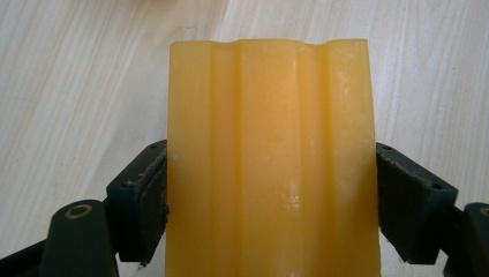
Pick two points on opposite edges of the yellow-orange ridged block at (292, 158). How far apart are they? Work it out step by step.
Physical size ≈ 6.6 cm
Endpoints: (167, 158), (375, 158)
Apparent size = 375 − 167 = 208 px
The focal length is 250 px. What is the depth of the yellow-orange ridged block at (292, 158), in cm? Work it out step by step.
Distance = focal length × physical size ÷ apparent size = 250 × 6.6 ÷ 208 = 7.9 cm
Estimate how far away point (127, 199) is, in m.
0.064
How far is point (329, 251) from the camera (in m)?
0.076
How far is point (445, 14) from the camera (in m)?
0.169
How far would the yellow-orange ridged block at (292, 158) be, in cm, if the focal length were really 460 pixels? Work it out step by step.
Distance = focal length × physical size ÷ apparent size = 460 × 6.6 ÷ 208 = 14.6 cm
